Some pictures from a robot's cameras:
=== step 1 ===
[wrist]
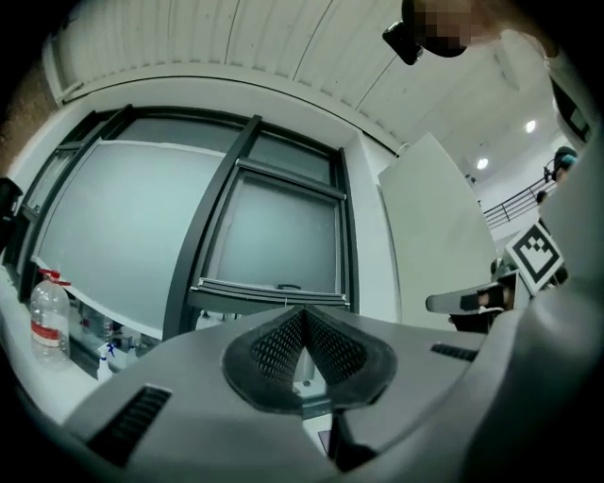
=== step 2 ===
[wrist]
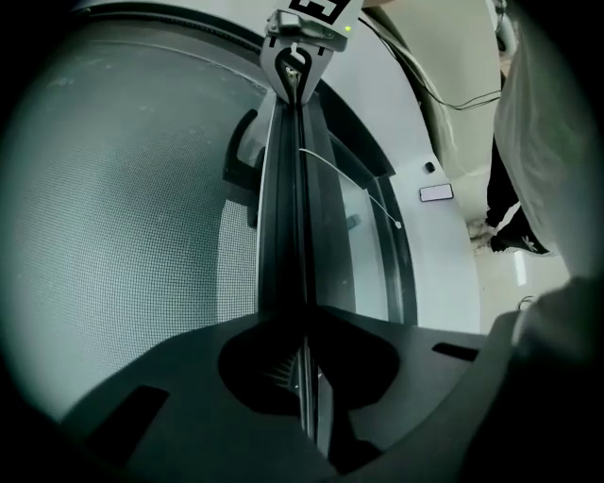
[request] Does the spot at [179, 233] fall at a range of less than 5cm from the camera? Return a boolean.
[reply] False
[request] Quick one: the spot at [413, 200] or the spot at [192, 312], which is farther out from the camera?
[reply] The spot at [413, 200].
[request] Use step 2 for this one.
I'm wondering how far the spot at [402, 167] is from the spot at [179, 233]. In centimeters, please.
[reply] 99.8cm.
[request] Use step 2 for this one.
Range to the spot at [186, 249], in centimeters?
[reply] 12.3cm.
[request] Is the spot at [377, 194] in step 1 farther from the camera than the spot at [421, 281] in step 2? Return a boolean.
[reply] True
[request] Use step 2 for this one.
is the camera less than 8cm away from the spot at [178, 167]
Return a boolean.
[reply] False
